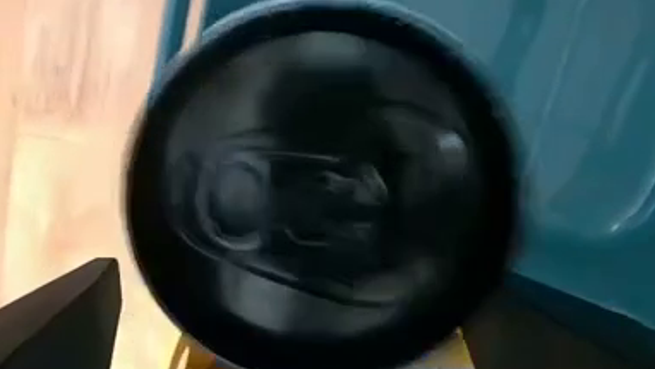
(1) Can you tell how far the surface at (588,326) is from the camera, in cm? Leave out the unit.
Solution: 8.2
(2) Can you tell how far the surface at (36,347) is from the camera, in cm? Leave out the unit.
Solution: 6.8
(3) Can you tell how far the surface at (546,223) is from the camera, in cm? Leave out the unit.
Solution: 24.0
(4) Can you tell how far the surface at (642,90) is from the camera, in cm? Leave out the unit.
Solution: 23.0
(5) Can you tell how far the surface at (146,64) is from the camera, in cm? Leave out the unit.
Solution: 22.1
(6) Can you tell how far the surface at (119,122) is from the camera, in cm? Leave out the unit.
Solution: 22.7
